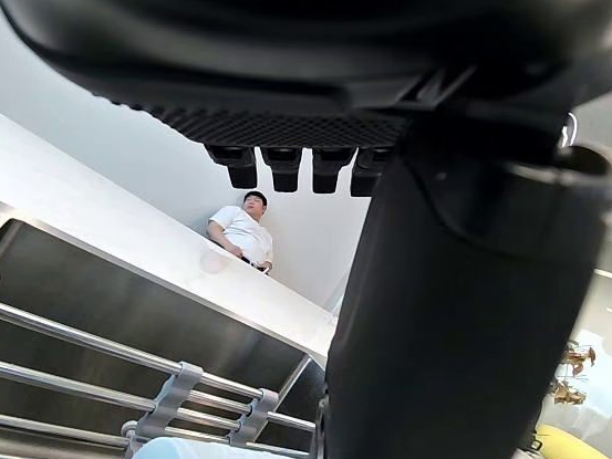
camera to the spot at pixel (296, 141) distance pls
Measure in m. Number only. 0.082
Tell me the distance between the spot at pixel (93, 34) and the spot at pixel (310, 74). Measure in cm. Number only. 2.8
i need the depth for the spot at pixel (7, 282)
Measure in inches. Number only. 10.8
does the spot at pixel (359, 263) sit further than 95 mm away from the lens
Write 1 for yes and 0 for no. 0
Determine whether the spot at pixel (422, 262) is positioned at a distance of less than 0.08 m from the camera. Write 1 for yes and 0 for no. 1
